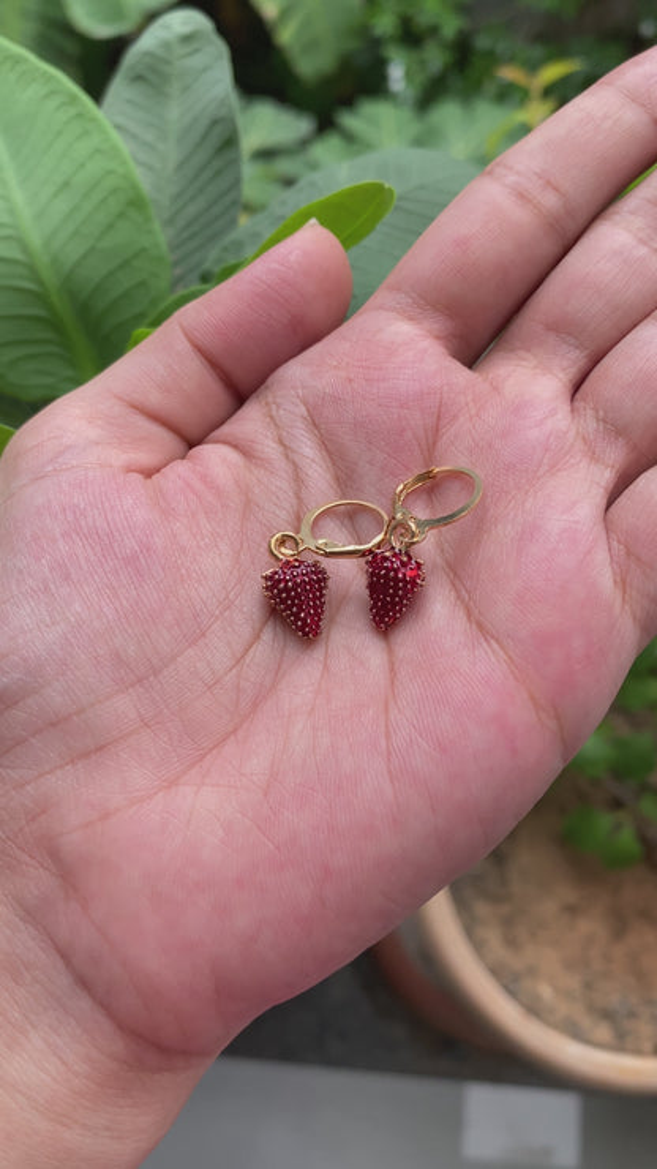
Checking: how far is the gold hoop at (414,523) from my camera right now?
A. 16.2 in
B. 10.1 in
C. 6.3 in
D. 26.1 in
B

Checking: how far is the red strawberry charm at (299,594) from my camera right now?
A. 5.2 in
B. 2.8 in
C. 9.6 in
C

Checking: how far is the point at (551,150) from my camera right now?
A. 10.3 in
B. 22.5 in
A

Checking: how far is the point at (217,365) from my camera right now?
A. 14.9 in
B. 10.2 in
B

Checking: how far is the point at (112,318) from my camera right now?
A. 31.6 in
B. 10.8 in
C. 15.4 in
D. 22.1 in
B

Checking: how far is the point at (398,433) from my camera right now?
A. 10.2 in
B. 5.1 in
A

